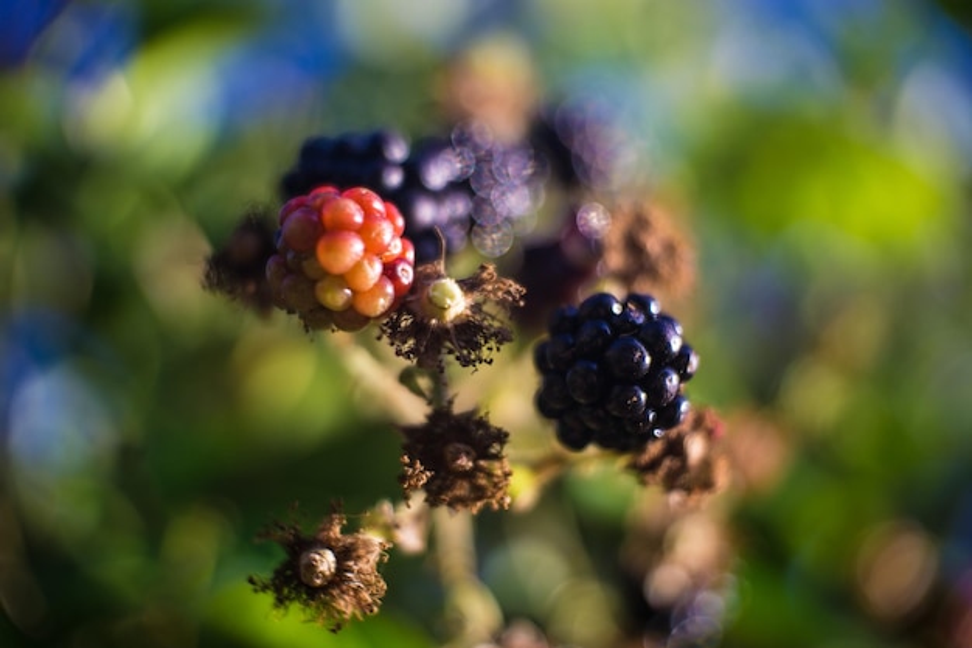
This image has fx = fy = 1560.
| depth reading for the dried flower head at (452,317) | 17.7 cm |
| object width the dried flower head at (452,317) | 1.7 cm |
